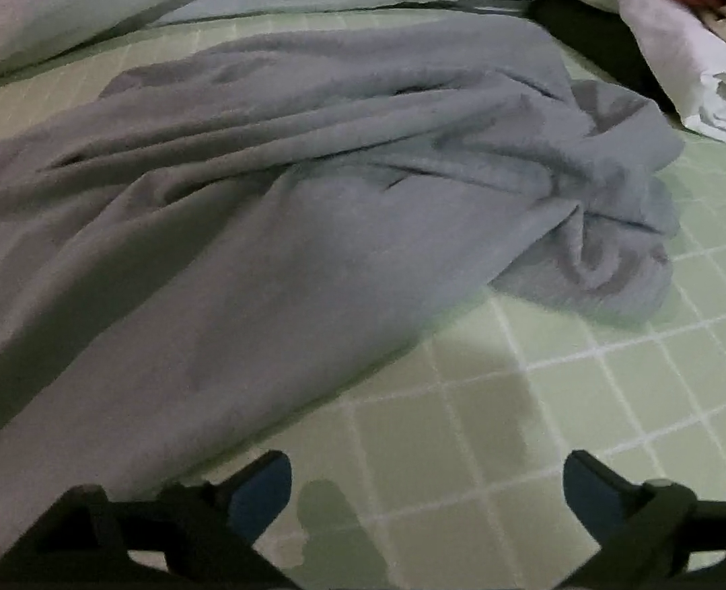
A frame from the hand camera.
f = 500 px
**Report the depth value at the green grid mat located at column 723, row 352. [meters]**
0.203

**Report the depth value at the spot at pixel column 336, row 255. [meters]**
0.224

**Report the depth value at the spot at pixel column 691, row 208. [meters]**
0.286

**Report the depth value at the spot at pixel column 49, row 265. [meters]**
0.216

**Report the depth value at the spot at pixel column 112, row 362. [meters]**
0.186

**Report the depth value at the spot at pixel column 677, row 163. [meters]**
0.326

